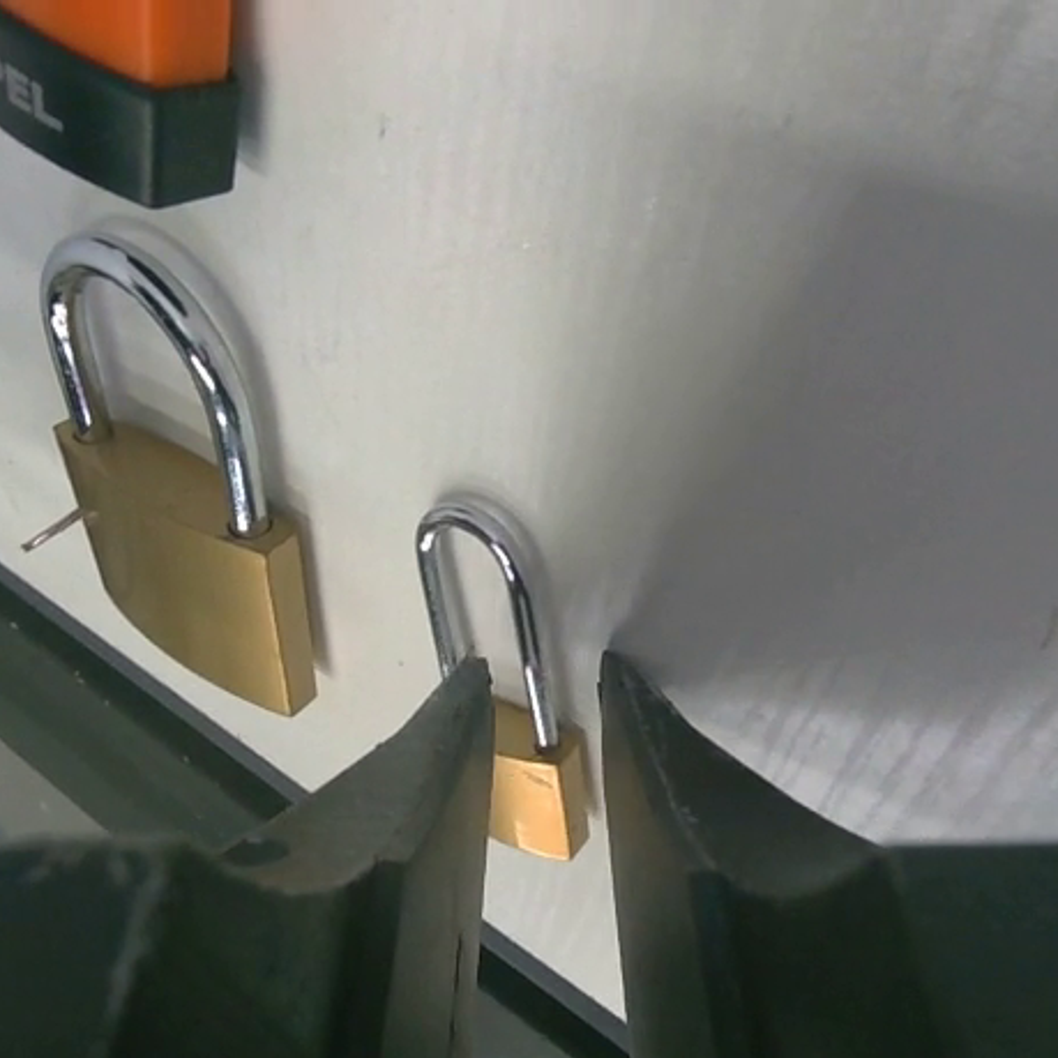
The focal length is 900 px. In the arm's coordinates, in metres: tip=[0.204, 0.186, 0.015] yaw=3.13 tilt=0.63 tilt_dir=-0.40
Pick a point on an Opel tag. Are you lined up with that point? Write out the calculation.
Opel tag: pixel (109, 104)
Going straight down, the gripper lands at: (568, 647)
Error right in the image ≈ -0.054 m
Error up in the image ≈ 0.082 m
Image right, in the arm's axes = (cos(yaw), sin(yaw)) = (cos(3.13), sin(3.13)) = (-1.000, 0.012)
Image up, in the arm's axes = (-sin(yaw), cos(yaw)) = (-0.012, -1.000)
Move = error right × image right + error up × image up = -0.054 × (-1.000, 0.012) + 0.082 × (-0.012, -1.000) = (0.053, -0.083) m
Target = tip + move = (0.204, 0.186) + (0.053, -0.083) = (0.257, 0.103) m
Length of the move = √(0.053² + (-0.083)²) = 0.098 m
Lined up (within 0.02 m)? 0.098 ≥ 0.02, so no
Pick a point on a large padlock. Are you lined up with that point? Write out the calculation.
Large padlock: pixel (194, 577)
Going straight down, the gripper lands at: (568, 647)
Error right in the image ≈ -0.083 m
Error up in the image ≈ -0.011 m (as if seen from straight overhead; perspective puts the point's pixel above the landing spot)
Image right, in the arm's axes = (cos(yaw), sin(yaw)) = (cos(3.13), sin(3.13)) = (-1.000, 0.012)
Image up, in the arm's axes = (-sin(yaw), cos(yaw)) = (-0.012, -1.000)
Move = error right × image right + error up × image up = -0.083 × (-1.000, 0.012) + (-0.011) × (-0.012, -1.000) = (0.083, 0.010) m
Target = tip + move = (0.204, 0.186) + (0.083, 0.010) = (0.287, 0.196) m
Length of the move = √(0.083² + 0.010²) = 0.084 m
Lined up (within 0.02 m)? 0.084 ≥ 0.02, so no
